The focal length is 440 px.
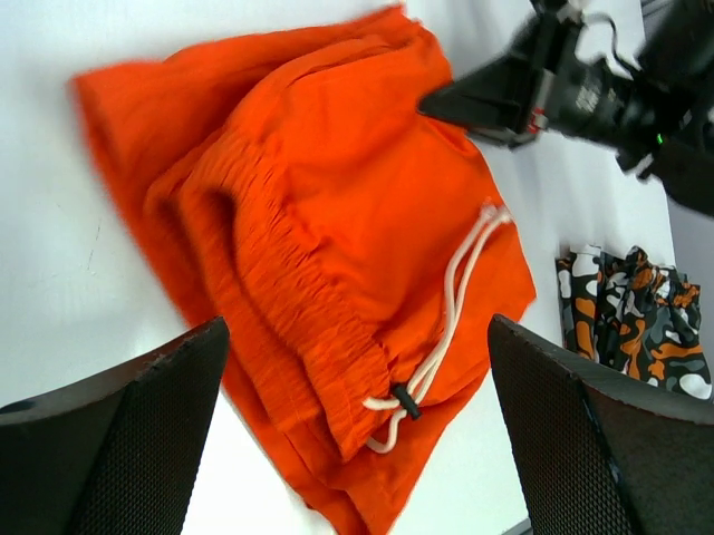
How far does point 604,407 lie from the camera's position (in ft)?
0.249

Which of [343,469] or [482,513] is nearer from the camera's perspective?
[343,469]

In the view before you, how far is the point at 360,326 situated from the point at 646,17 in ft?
2.867

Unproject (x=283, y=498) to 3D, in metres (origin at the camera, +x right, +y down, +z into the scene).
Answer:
(-0.043, 0.133, 0.249)

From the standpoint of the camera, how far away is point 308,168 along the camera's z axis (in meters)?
0.258

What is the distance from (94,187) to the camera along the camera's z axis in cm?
21.1

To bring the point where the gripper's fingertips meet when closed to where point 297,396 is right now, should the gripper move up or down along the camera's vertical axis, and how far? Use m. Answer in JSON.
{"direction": "down", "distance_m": 0.051}

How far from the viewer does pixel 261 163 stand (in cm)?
22.4

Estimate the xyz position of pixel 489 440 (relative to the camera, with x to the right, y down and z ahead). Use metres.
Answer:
(0.113, 0.146, 0.366)

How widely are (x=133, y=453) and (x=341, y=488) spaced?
0.191 meters

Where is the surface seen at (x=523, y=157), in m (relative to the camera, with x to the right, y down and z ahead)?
(0.174, -0.118, 0.449)

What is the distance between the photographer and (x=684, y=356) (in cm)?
53.6

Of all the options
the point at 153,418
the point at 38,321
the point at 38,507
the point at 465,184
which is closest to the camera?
the point at 38,507

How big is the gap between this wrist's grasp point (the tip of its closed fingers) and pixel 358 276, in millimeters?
122

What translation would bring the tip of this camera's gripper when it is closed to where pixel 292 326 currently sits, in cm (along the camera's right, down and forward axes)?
(-3.3, 1.2, 8.5)

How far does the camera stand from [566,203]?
490mm

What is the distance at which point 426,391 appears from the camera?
279mm

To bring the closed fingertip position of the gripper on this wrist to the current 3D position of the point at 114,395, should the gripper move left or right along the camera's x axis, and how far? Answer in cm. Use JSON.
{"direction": "left", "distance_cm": 4.4}

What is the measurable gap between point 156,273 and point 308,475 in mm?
143

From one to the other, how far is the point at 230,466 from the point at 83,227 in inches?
5.67

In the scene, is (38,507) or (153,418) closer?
(38,507)

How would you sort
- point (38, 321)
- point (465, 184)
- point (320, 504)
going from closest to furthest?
point (38, 321) < point (320, 504) < point (465, 184)

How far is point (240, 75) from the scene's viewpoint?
248mm

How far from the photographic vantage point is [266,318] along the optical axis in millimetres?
231

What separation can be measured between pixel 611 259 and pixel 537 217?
0.483 feet

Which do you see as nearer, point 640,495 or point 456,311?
point 640,495

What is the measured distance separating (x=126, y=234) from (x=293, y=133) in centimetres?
10.5
